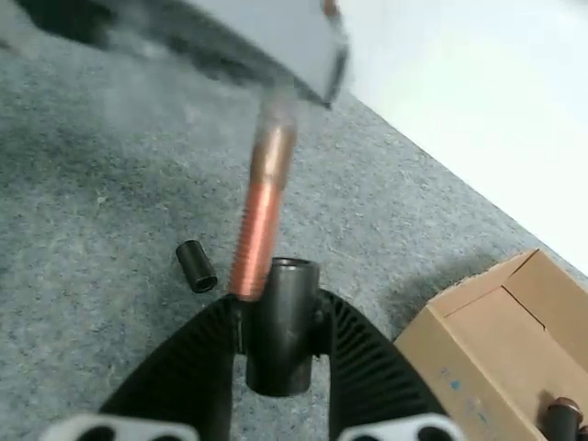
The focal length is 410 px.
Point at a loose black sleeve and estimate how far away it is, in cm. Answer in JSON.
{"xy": [195, 267], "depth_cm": 27.8}
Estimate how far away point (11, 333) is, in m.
0.225
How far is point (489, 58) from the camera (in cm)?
44.7
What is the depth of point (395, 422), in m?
0.077
